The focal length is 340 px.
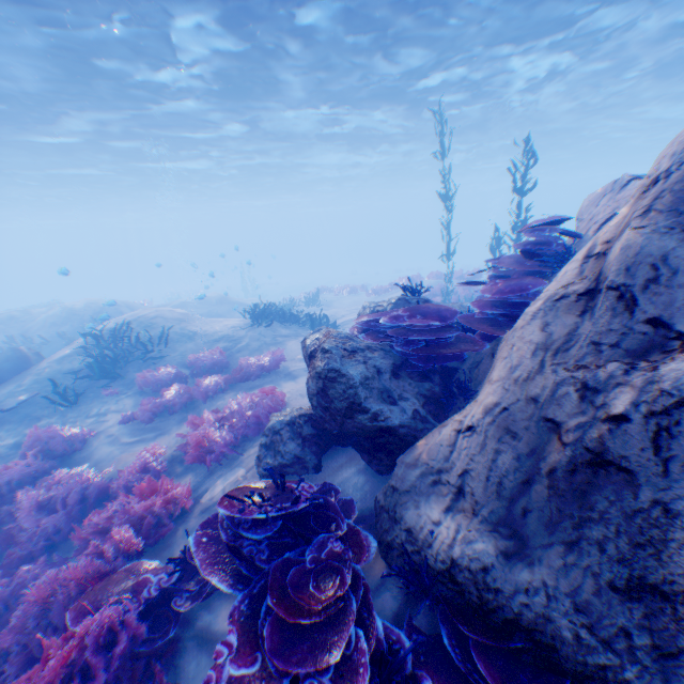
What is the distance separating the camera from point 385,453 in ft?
14.7

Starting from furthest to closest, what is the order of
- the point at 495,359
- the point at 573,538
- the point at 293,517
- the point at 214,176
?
the point at 214,176, the point at 495,359, the point at 293,517, the point at 573,538

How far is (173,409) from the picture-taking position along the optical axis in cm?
893

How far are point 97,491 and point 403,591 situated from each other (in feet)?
20.8

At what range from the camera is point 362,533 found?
370 centimetres

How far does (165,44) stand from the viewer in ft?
41.1

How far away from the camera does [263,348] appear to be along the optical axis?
11820 millimetres

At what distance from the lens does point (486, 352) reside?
4.88 m

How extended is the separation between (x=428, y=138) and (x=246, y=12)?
20542mm

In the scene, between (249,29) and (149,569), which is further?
(249,29)

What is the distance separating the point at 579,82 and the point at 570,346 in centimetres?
2489

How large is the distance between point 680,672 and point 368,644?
1931mm

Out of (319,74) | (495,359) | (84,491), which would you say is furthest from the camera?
(319,74)

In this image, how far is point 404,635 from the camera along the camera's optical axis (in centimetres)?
292

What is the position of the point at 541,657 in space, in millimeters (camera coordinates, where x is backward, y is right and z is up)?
(-2533, 1476, -2339)

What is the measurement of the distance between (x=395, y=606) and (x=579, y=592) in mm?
1577

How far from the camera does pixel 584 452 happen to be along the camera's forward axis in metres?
2.61

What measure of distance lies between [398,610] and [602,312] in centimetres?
325

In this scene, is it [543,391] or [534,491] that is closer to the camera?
[534,491]

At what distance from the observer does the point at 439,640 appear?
2.92 m

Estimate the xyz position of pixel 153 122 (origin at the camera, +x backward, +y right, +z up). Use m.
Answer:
(-19.64, -10.83, 12.61)

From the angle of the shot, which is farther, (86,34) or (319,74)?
(319,74)

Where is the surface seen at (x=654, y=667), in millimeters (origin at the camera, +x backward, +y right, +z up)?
(-2172, 1985, -2067)
